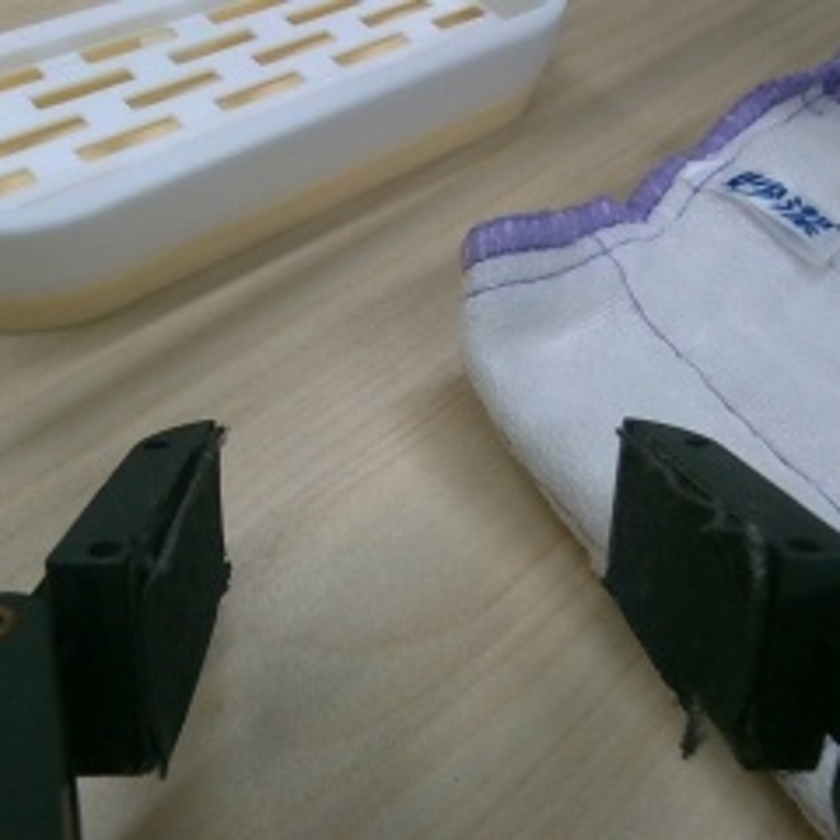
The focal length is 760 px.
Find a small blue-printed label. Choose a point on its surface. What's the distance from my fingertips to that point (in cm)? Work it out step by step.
Where the fingertips would meet: at (425, 470), depth: about 11.4 cm
Small blue-printed label: at (799, 222), depth: about 14.9 cm
Forward = object depth - fingertip depth = 14.9 - 11.4 = 3.5 cm
Right of the fingertips: about 7.7 cm
Down from the fingertips: about -4.6 cm
Distance = sqrt(forward^2 + right^2 + down^2) = sqrt(3.5^2 + 7.7^2 + (-4.6)^2) = 9.6 cm
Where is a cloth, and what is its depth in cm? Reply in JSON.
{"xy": [778, 306], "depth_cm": 14.6}
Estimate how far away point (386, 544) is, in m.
0.125
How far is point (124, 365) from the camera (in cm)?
13.7
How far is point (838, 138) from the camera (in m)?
0.165
